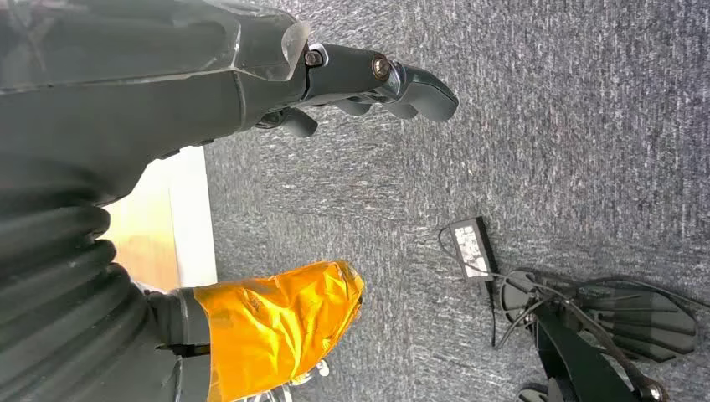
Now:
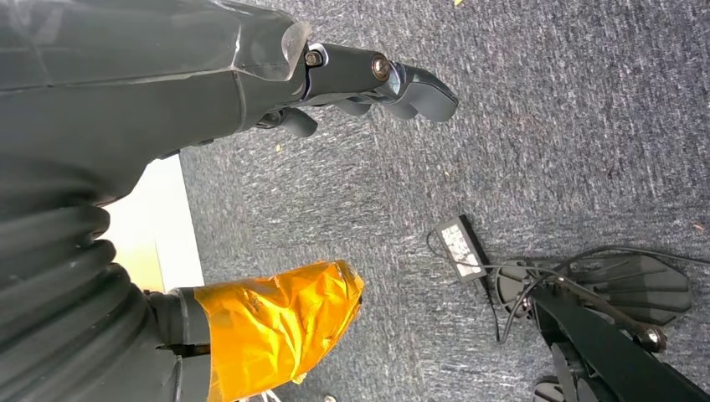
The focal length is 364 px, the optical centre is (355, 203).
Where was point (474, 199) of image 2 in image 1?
[493, 203]
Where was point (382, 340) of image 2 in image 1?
[379, 319]
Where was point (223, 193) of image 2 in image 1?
[240, 148]
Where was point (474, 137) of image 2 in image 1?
[505, 140]
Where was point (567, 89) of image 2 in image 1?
[615, 108]
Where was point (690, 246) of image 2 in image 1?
[707, 292]
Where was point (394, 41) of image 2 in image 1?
[438, 22]
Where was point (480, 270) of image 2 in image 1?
[487, 275]
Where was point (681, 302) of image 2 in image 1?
[684, 344]
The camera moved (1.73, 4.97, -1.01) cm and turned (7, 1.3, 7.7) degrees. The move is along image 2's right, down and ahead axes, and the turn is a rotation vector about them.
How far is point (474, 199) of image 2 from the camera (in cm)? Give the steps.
Match in image 1: (493, 203)
Lens distortion: small
Corrected for the turn = (493, 203) rotated by (-7, -1.3, -7.7) degrees = (486, 229)
Parallax in y = 229 - 199 = 30 px
Pixels from centre = 229 - 203 = 26 px
Depth = (focal length × move down - pixels from centre × move ahead) / parallax = (364 × 4.97 - 26 × (-1.01)) / 30 = (1809.08 - (-26.26)) / 30 = 1835.34 / 30 = 61.2 cm
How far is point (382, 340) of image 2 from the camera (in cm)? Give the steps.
Match in image 1: (379, 319)
Lens distortion: small
Corrected for the turn = (379, 319) rotated by (-7, -1.3, -7.7) degrees = (391, 366)
Parallax in y = 366 - 340 = 26 px
Pixels from centre = 366 - 203 = 163 px
Depth = (focal length × move down - pixels from centre × move ahead) / parallax = (364 × 4.97 - 163 × (-1.01)) / 26 = (1809.08 - (-164.63)) / 26 = 1973.71 / 26 = 75.9 cm
